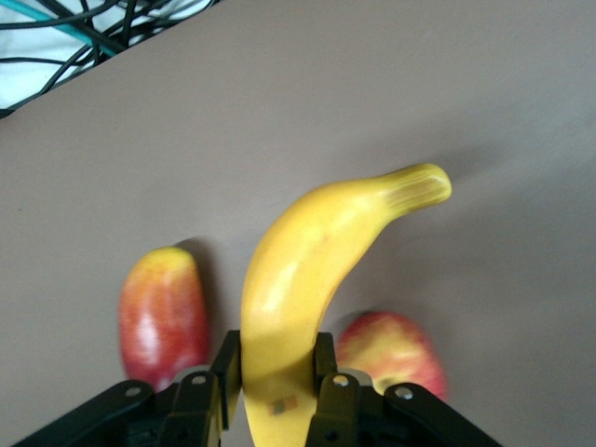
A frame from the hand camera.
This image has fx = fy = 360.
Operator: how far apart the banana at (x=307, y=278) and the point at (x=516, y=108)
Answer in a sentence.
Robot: The actual distance between the banana at (x=307, y=278) and the point at (x=516, y=108) is close to 20.8 cm.
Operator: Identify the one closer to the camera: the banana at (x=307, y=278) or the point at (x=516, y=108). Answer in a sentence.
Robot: Of the banana at (x=307, y=278) and the point at (x=516, y=108), the one in front from the camera's view is the banana at (x=307, y=278).
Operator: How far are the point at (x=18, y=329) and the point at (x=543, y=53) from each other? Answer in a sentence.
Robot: The point at (x=18, y=329) and the point at (x=543, y=53) sit about 48.1 cm from each other.
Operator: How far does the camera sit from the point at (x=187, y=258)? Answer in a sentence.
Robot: Seen from the camera, the point at (x=187, y=258) lies at a depth of 26.8 cm.
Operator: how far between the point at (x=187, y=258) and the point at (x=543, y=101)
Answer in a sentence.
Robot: The distance of the point at (x=187, y=258) from the point at (x=543, y=101) is about 27.3 cm.
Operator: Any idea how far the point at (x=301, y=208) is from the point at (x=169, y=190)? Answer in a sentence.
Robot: The segment joining the point at (x=301, y=208) and the point at (x=169, y=190) has a length of 18.3 cm.
